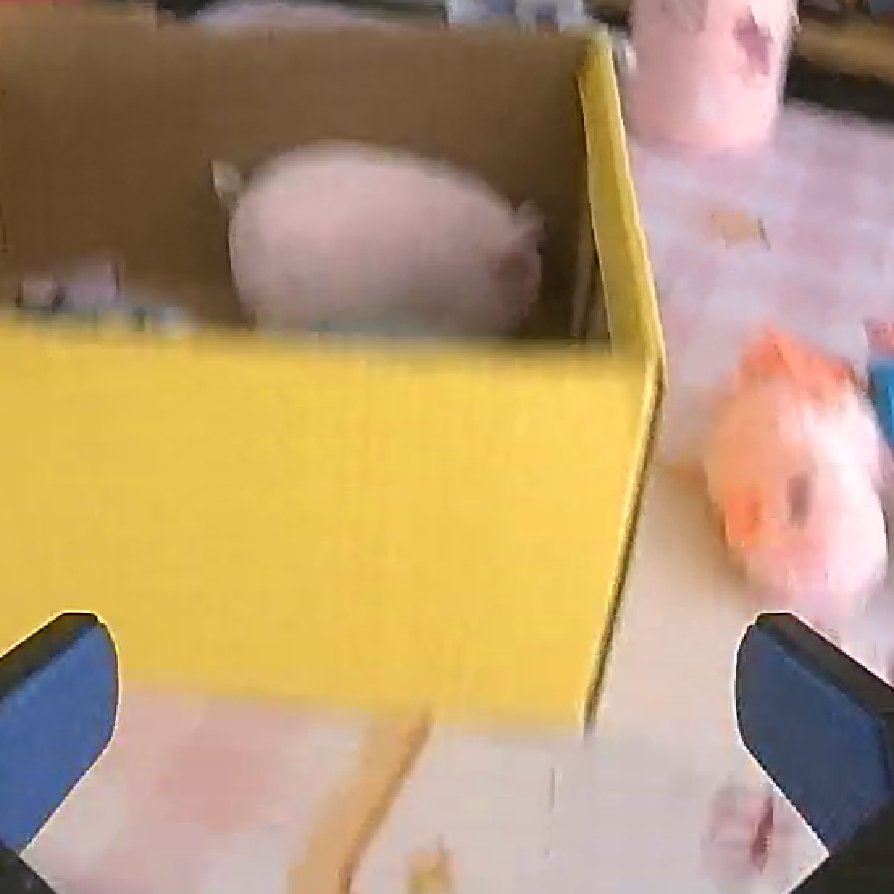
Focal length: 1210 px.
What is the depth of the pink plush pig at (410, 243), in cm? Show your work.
True size ≈ 10.7 cm
Endpoints: (229, 236), (541, 249)
Apparent size = √((541 - 229)² + (249 - 236)²) = 312 px
Distance = focal length · true size / apparent size = 1210 · 10.7 / 312 = 41.5 cm
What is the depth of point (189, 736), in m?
0.299
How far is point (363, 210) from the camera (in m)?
0.400
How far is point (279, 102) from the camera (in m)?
0.434
